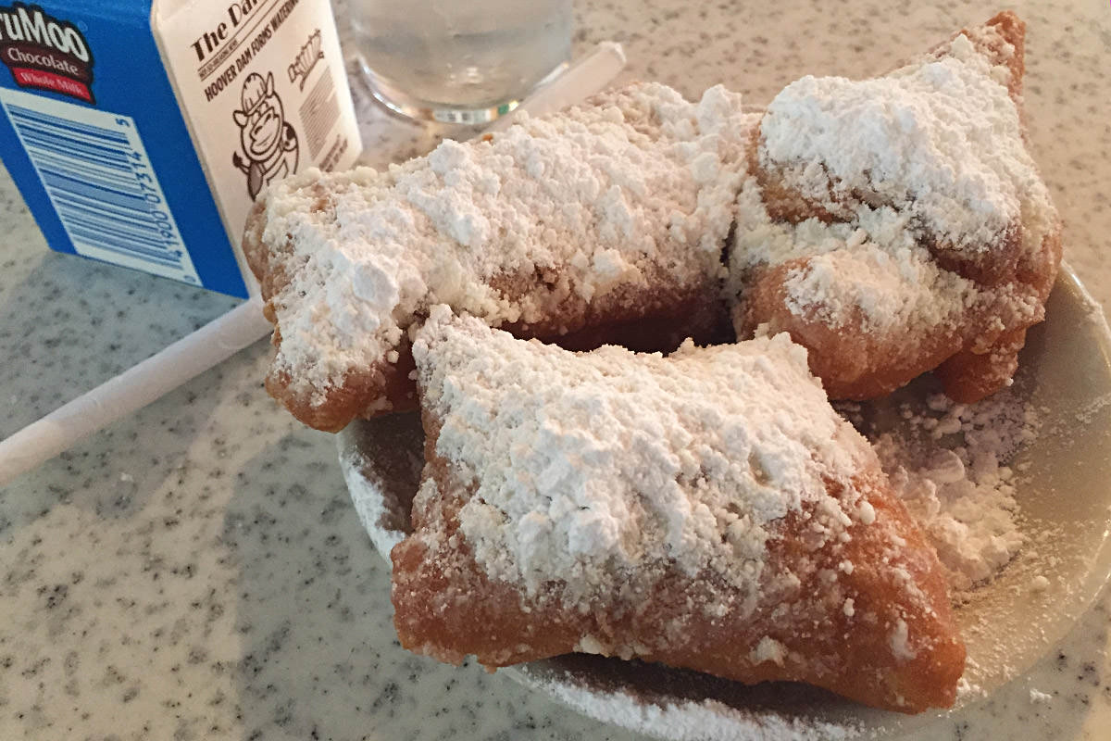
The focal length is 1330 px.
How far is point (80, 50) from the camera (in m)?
0.290
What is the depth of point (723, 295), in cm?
28.9
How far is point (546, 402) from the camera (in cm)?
24.0
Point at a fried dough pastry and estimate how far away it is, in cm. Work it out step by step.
Position in the image: (662, 520)
Endpoints: (427, 453), (946, 600)
Span in pixels = √((946 − 427)² + (600 − 453)²) = 539 px
True span ≈ 9.5 cm
Distance from the camera = focal length × true span ÷ span in pixels = 1330 × 9.5 ÷ 539 = 23.4 cm
